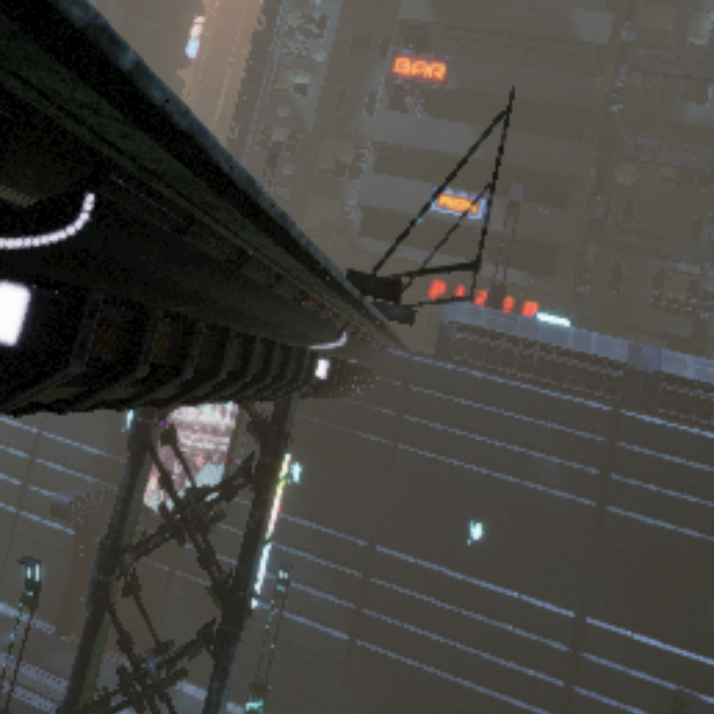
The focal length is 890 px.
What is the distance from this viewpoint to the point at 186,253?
22.8ft

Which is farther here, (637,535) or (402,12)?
(402,12)

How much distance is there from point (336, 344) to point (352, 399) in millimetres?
12321

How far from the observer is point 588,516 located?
3012cm

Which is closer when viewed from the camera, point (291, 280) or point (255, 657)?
point (291, 280)

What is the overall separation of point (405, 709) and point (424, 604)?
3.09 m

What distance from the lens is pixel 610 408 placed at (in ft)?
99.0

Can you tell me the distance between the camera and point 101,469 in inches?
1240

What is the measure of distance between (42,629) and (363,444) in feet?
40.9

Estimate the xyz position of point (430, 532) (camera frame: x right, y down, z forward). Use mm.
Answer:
(1921, 5124, 30713)

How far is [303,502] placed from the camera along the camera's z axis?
31.1m

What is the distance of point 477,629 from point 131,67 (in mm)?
28742

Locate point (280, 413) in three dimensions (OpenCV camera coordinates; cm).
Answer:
(-151, 99, 1740)

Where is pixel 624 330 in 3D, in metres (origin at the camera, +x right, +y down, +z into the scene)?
(10.61, -1.55, 40.98)

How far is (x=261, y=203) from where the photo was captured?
5.86 meters

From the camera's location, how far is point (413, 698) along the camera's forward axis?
30.6m

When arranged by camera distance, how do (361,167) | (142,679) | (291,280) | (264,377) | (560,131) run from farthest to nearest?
(361,167) → (560,131) → (142,679) → (291,280) → (264,377)

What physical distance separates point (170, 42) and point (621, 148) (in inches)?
1197

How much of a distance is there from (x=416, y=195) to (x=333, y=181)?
518 centimetres

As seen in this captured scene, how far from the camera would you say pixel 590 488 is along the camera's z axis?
30.1 metres

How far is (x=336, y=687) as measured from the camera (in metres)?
30.8

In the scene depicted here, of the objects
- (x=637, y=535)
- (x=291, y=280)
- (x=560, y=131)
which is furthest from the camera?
(x=560, y=131)

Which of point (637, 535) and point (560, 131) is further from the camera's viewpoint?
point (560, 131)
